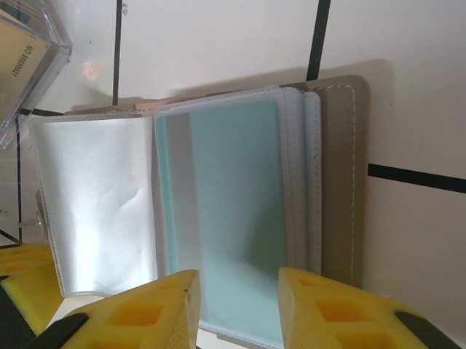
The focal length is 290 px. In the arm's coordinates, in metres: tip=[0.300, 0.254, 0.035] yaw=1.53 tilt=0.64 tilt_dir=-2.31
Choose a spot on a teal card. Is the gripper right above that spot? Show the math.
Teal card: at (233, 211)
Going straight down, the gripper lands at: (259, 267)
Error right in the image ≈ -0.011 m
Error up in the image ≈ 0.020 m
Image right, in the arm's axes = (cos(yaw), sin(yaw)) = (cos(1.53), sin(1.53)) = (0.041, 0.999)
Image up, in the arm's axes = (-sin(yaw), cos(yaw)) = (-0.999, 0.041)
Move = error right × image right + error up × image up = -0.011 × (0.041, 0.999) + 0.020 × (-0.999, 0.041) = (-0.020, -0.010) m
Target = tip + move = (0.300, 0.254) + (-0.020, -0.010) = (0.280, 0.244) m
Length of the move = √((-0.020)² + (-0.010)²) = 0.022 m
Lined up (within 0.02 m)? 0.022 ≥ 0.02, so no
